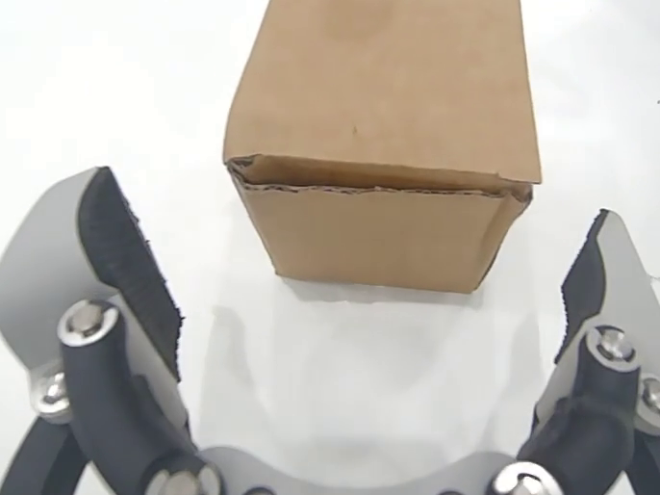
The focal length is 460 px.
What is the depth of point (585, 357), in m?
0.08
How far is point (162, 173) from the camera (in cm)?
21.9
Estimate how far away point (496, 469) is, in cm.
6.3
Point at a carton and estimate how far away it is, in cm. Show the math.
Position in the image: (383, 128)
Opposite edges: (226, 122), (537, 141)
Apparent size = √((537 − 226)² + (141 − 122)²) = 312 px
Actual size ≈ 8.2 cm
Depth = focal length × actual size / apparent size = 460 × 8.2 / 312 = 12.1 cm
